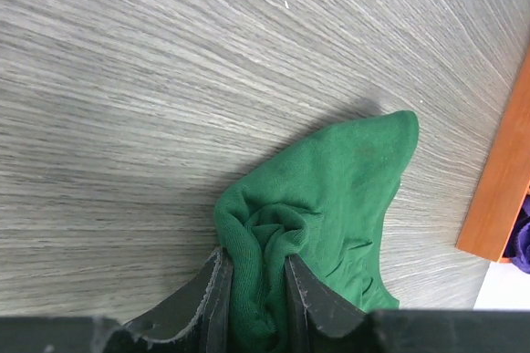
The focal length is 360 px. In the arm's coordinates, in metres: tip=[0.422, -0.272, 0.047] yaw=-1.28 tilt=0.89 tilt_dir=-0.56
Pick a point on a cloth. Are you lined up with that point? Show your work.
Cloth: at (314, 203)
Where the gripper would land if it went straight down: (257, 259)
Gap right in the image: about 0.058 m
Gap up in the image: about 0.008 m
Image right, in the arm's axes = (cos(yaw), sin(yaw)) = (cos(-1.28), sin(-1.28)) = (0.287, -0.958)
Image up, in the arm's axes = (-sin(yaw), cos(yaw)) = (0.958, 0.287)
Move = gap right * image right + gap up * image up = 0.058 * (0.287, -0.958) + 0.008 * (0.958, 0.287) = (0.024, -0.053) m
New position = tip + move = (0.422, -0.272) + (0.024, -0.053) = (0.446, -0.325) m
Distance to move = sqrt(0.024^2 + (-0.053)^2) = 0.058 m
Lined up (within 0.02 m)? 0.058 >= 0.02, so no
